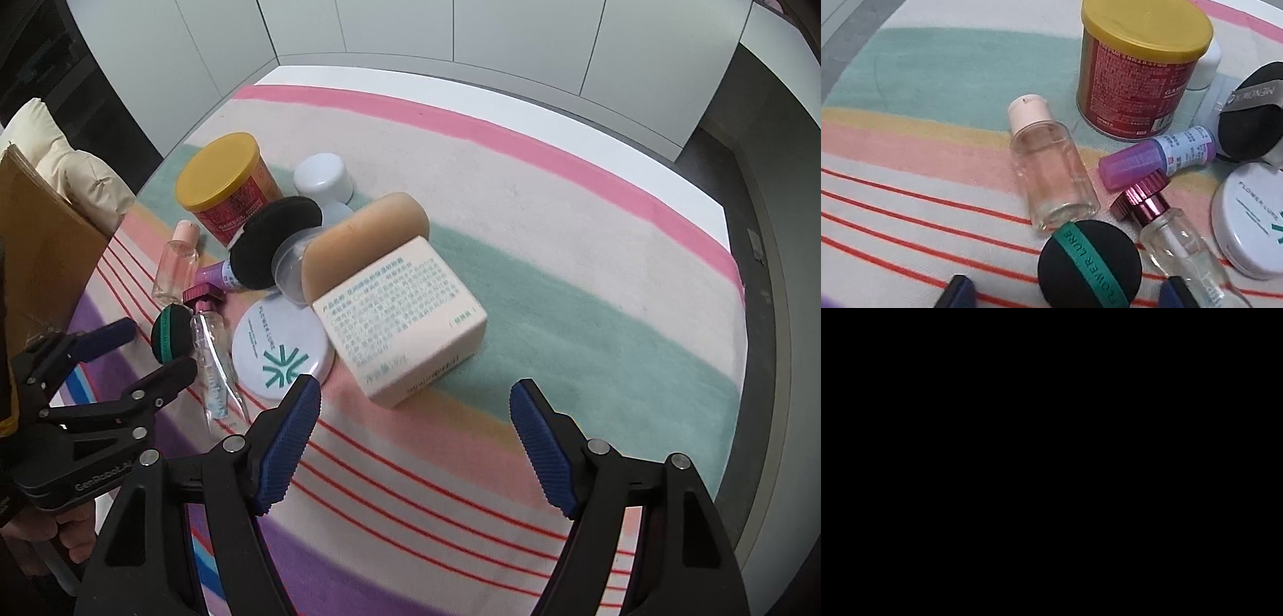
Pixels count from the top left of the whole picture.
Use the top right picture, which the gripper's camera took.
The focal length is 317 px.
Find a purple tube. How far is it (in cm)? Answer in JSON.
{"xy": [1158, 159], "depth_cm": 13.2}
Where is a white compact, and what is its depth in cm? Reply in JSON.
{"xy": [1262, 229], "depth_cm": 12.0}
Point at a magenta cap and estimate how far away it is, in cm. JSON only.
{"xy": [1148, 198], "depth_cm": 12.2}
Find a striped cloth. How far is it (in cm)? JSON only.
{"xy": [945, 93], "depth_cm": 16.6}
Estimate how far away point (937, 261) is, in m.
0.126
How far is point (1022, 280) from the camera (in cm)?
12.5
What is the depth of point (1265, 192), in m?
0.127
